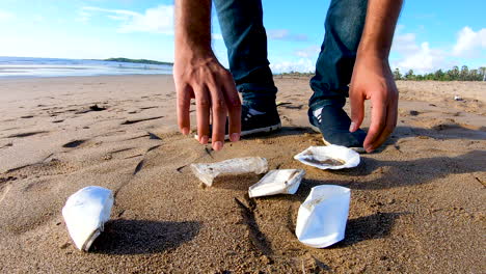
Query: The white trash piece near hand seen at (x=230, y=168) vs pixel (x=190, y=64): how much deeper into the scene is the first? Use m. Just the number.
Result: 0.152
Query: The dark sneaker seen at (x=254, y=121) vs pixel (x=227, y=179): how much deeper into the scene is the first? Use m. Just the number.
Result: 0.381
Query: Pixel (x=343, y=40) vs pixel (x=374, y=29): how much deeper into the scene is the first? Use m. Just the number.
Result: 0.502
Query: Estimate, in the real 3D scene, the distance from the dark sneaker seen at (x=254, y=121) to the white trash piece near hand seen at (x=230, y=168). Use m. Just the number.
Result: 0.385
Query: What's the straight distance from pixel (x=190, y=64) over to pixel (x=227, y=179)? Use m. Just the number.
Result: 0.237
